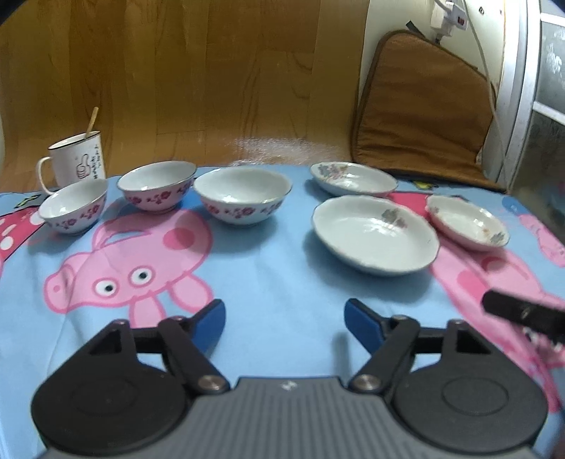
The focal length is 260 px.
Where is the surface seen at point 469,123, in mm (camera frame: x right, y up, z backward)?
(410, 274, -451)

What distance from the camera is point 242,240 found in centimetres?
22.7

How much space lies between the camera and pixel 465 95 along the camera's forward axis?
406 millimetres

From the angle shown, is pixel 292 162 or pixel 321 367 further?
pixel 292 162

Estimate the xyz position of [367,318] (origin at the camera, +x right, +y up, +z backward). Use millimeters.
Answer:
(37, -35, -115)

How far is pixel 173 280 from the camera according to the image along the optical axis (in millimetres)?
182

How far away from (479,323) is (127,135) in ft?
1.77

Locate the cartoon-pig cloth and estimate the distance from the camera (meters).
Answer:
(275,268), 0.203 meters

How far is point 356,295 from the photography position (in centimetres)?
18.4

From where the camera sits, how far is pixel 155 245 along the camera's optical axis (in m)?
0.21

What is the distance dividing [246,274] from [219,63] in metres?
0.35

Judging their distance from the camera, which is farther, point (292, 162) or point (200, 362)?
point (292, 162)

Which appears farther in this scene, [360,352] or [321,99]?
[321,99]

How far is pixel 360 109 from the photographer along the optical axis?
42.2 cm

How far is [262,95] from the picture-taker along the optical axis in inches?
15.36

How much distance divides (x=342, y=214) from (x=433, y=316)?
0.14m

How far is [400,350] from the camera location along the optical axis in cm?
7.4

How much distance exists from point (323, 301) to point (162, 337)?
0.12 m
